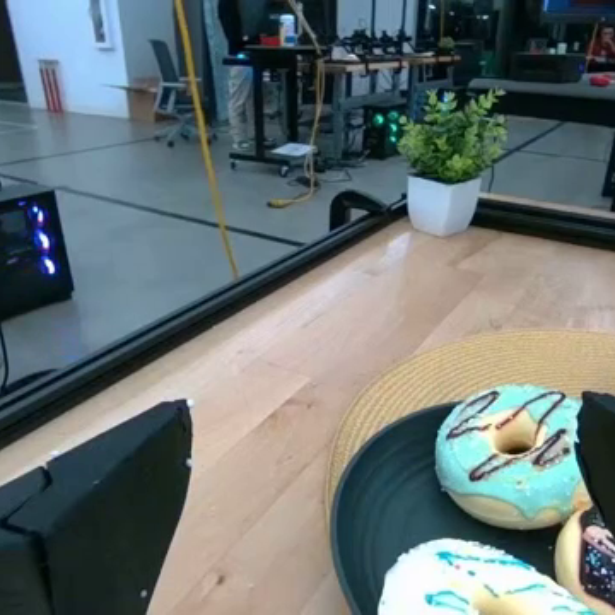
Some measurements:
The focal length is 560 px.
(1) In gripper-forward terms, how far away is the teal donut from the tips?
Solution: roughly 14.8 cm
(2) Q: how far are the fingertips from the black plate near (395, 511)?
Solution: roughly 18.4 cm
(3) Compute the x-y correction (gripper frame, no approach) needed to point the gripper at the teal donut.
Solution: right 8.1 cm / down 9.8 cm
